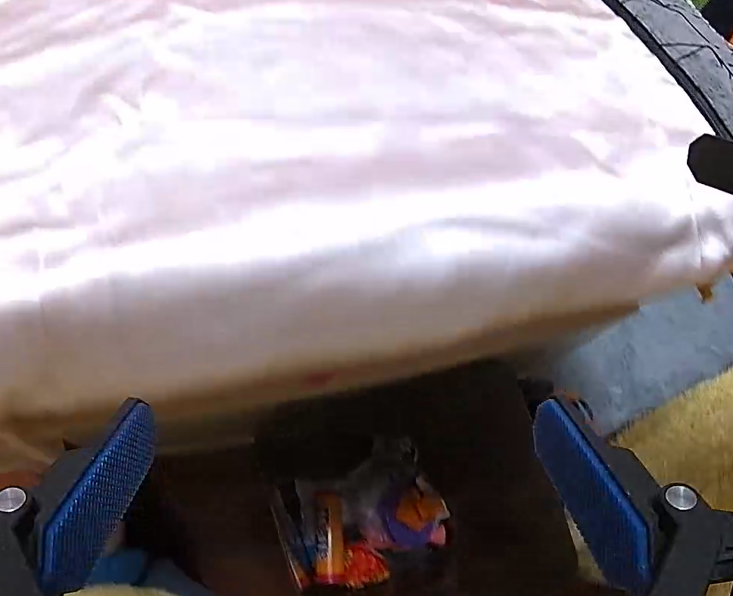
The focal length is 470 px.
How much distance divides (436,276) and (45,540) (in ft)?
0.483

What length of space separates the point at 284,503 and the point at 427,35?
0.446 m

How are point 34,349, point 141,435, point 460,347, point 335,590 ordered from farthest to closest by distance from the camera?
1. point 335,590
2. point 460,347
3. point 34,349
4. point 141,435

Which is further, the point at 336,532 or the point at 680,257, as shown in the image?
the point at 336,532

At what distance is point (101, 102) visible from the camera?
17.6 centimetres

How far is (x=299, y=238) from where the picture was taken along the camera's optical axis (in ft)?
0.529

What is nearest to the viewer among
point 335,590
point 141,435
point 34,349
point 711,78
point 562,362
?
point 141,435

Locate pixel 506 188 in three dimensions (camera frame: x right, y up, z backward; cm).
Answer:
(6.1, 4.7, -19.1)

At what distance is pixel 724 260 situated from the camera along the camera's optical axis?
0.715 ft

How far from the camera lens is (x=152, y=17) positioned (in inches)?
8.23

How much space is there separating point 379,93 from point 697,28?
128.3 centimetres

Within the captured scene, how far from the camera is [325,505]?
452 millimetres

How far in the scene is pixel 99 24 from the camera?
0.201 meters

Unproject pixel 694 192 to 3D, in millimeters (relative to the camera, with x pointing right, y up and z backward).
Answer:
(195, 59, -222)

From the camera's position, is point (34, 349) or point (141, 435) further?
point (34, 349)

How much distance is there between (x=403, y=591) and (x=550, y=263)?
402 mm

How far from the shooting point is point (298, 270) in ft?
0.518

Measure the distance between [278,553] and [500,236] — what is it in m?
0.423

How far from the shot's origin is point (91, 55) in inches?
7.44

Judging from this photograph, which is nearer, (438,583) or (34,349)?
(34,349)

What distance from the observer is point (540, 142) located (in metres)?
0.211

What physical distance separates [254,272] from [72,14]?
22.0 cm

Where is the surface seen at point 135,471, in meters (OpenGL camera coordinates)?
(-0.053, -0.041, -0.094)
